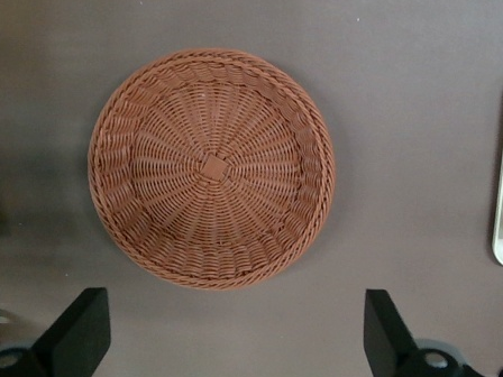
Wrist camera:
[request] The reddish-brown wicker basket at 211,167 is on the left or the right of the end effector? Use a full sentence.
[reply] To reach the reddish-brown wicker basket at 211,167, the hand has to go left.
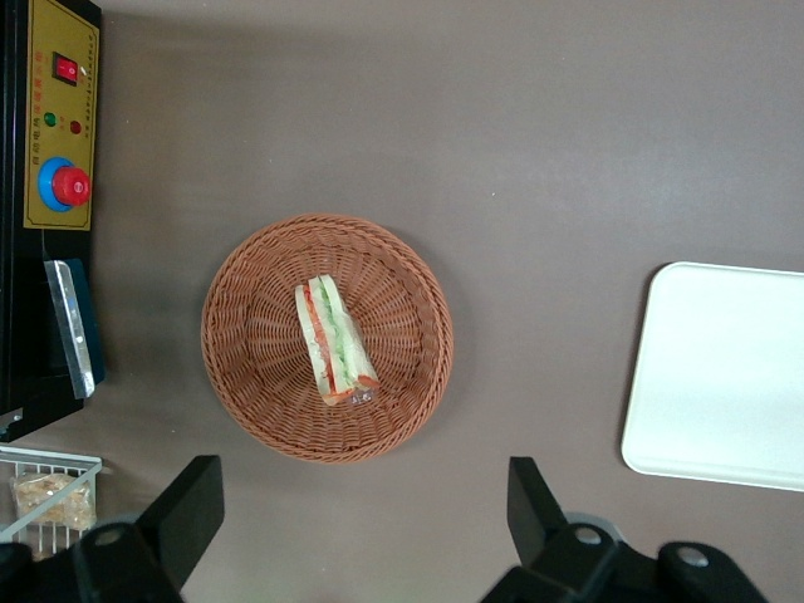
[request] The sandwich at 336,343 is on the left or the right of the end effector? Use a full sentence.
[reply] To reach the sandwich at 336,343, the hand has to go left.
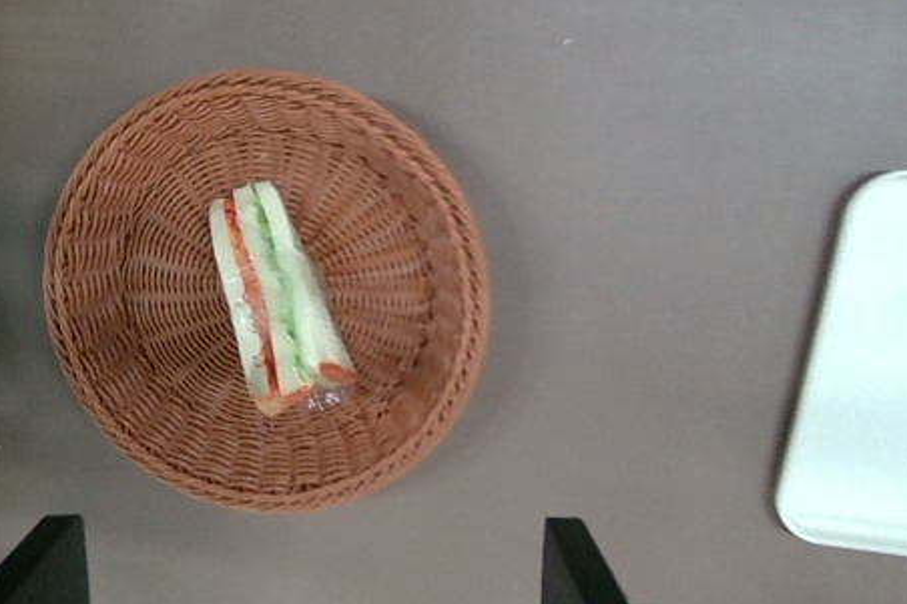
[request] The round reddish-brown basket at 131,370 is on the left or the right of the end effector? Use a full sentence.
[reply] To reach the round reddish-brown basket at 131,370, the hand has to go left.
